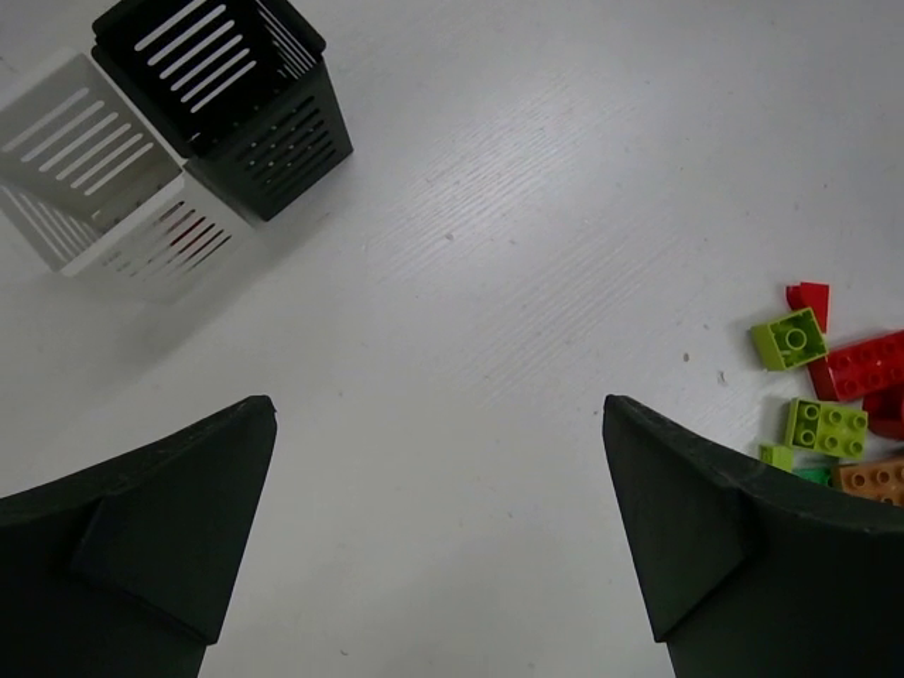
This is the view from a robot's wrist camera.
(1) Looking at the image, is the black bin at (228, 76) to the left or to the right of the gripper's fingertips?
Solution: Left
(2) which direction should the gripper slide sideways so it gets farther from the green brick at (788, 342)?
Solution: Left
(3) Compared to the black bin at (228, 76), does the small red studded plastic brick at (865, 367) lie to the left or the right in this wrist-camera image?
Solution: Right
